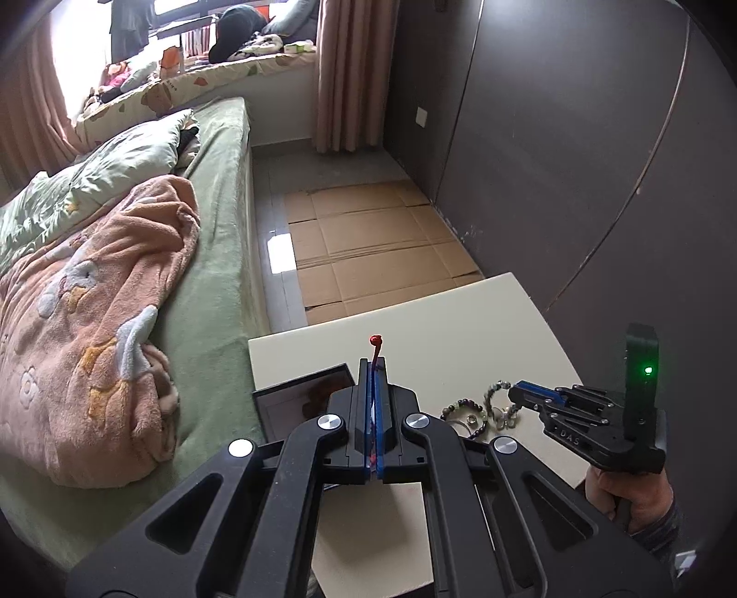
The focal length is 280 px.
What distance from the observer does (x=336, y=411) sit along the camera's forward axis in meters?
0.091

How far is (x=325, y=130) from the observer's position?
139.1 centimetres

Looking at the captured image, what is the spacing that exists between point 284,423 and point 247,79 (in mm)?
1640

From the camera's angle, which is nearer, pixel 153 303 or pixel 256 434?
pixel 256 434

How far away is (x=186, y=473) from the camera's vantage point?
23.6cm

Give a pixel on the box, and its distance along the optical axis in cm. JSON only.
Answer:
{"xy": [300, 398], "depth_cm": 30.3}

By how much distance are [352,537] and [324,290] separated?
82.7 cm

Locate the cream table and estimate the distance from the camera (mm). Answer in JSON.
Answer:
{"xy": [461, 322], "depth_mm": 404}

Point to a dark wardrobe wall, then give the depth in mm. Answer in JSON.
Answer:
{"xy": [576, 138], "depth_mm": 517}

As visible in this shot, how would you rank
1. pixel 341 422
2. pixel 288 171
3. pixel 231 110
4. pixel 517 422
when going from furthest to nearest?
pixel 288 171 → pixel 231 110 → pixel 517 422 → pixel 341 422

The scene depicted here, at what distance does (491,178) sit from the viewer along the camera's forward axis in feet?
2.959

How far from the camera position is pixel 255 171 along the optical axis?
4.698ft

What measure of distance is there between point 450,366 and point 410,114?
1.409 m

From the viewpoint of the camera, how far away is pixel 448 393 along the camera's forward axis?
0.338 m

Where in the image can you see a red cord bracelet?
(377,344)

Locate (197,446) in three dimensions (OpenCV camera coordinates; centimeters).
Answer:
(-20.8, 18.5, 26.3)

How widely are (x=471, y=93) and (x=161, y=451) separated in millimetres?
1304

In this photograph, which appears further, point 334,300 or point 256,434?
point 334,300

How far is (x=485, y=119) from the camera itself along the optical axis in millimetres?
823

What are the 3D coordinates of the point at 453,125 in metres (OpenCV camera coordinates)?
(0.354, -0.716, 1.001)

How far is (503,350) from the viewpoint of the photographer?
14.92 inches
